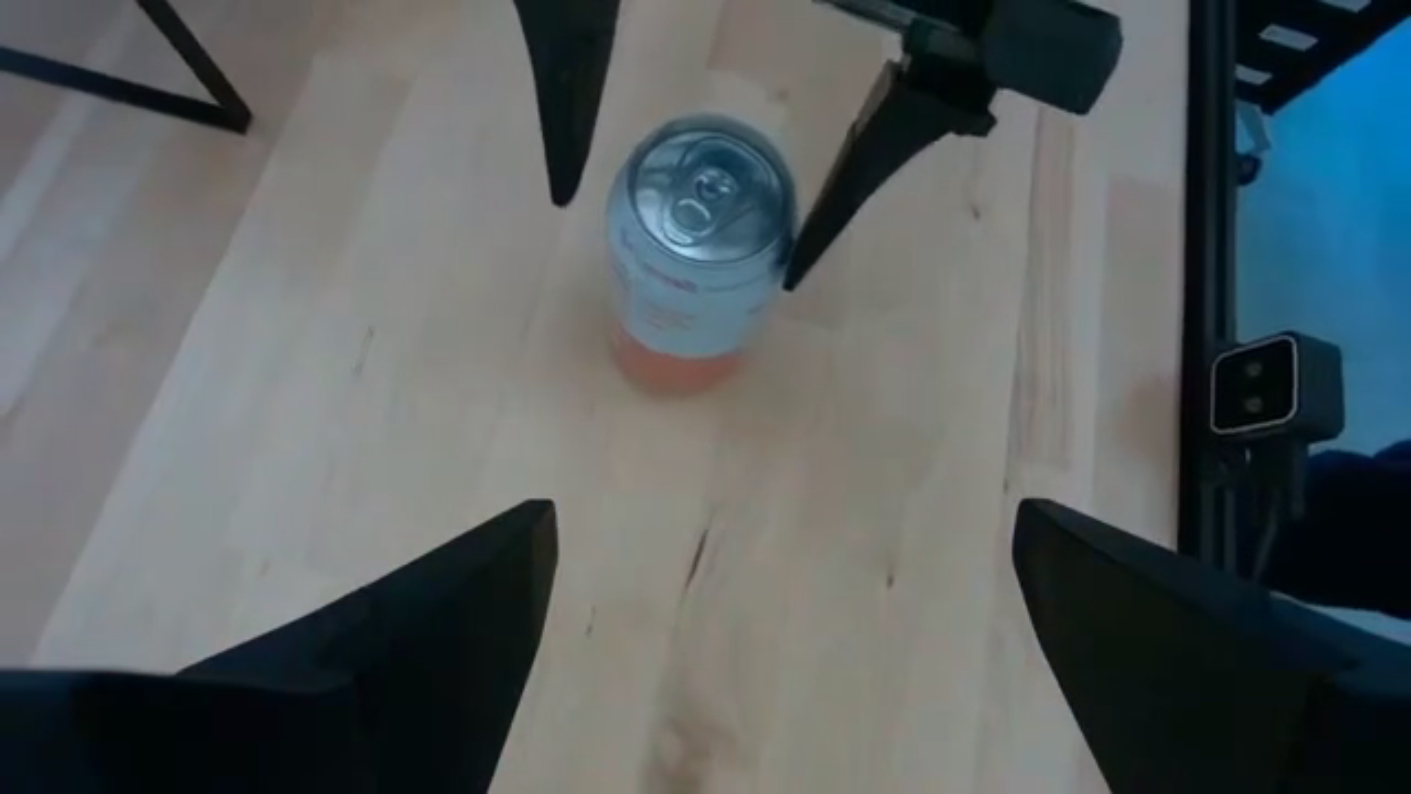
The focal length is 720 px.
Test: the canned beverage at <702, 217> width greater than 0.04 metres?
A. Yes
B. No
A
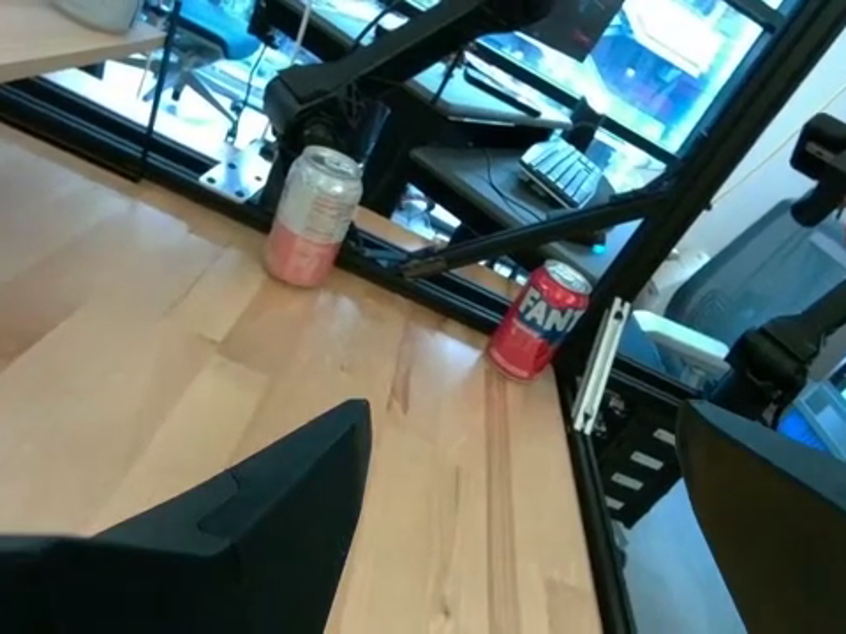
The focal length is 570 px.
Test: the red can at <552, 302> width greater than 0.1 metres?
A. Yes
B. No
B
